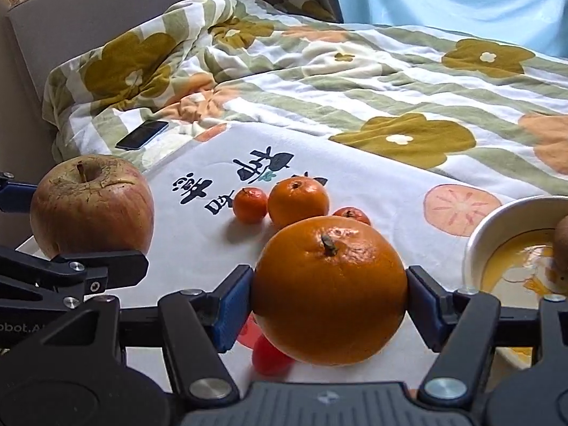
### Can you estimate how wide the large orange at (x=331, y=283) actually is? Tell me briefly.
To grasp the large orange at (x=331, y=283), the gripper must open about 5 cm.

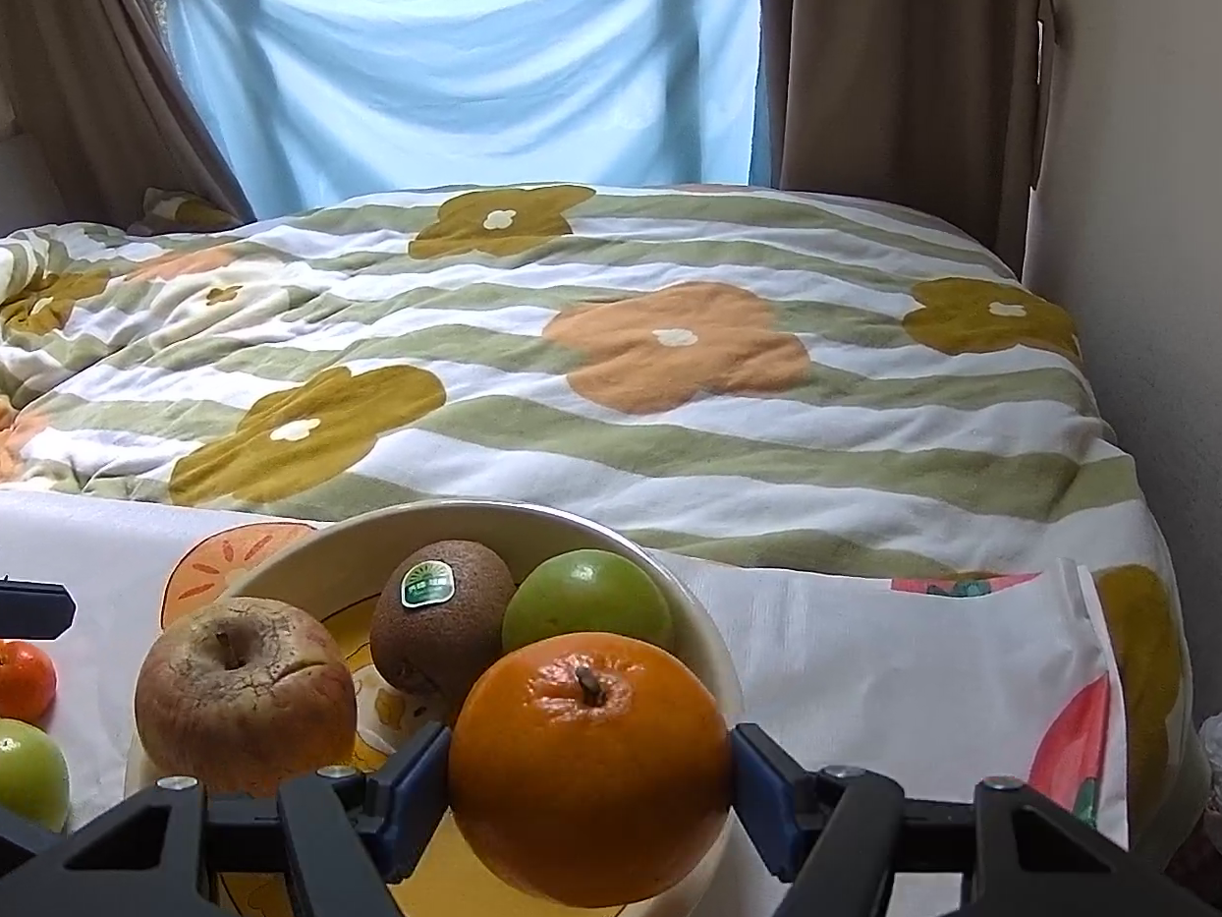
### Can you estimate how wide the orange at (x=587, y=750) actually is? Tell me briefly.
To grasp the orange at (x=587, y=750), the gripper must open about 5 cm.

